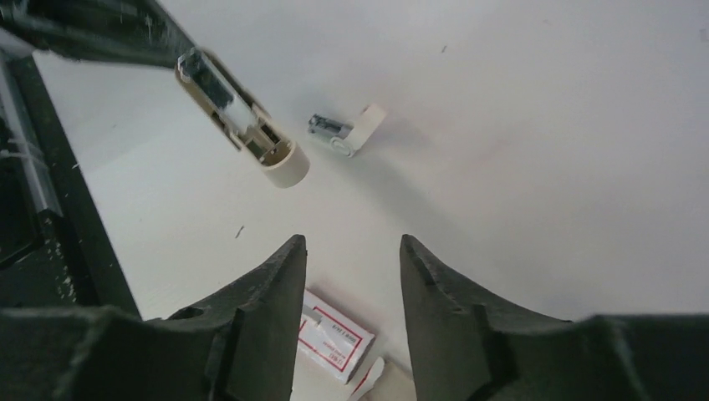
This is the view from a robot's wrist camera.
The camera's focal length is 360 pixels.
1. Roughly how far is the surface at (x=573, y=275) from the surface at (x=268, y=150) in the actual scene?
[A] 24.0cm
[B] 40.8cm
A
2. Estimate depth: the surface at (x=181, y=144).
[A] 56.9cm
[B] 38.3cm
B
3. Find the real distance, not the image one, between the surface at (x=601, y=155) and the surface at (x=428, y=223).
[A] 17.1cm
[B] 25.9cm
[C] 39.2cm
A
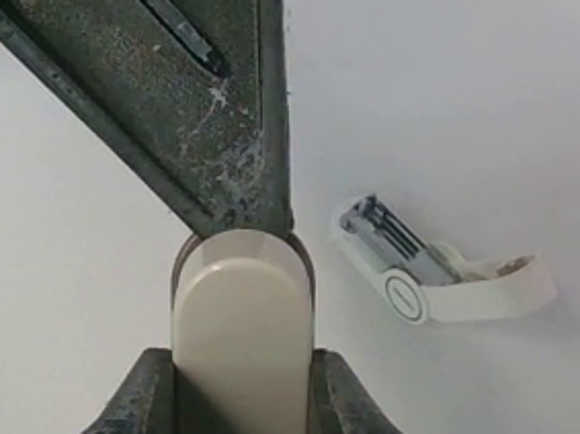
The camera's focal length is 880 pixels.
4. Roughly how far is the surface at (x=304, y=279) from the surface at (x=68, y=72) in the actual scene?
[A] 8.8cm
[B] 5.8cm
B
5. Estimate depth: the surface at (x=304, y=279).
[A] 105.9cm
[B] 26.7cm
[C] 13.4cm
[D] 53.2cm
C
6. Find the real distance, not the image one, between the surface at (x=253, y=31) and the surface at (x=136, y=295).
[A] 10.1cm
[B] 21.9cm
B
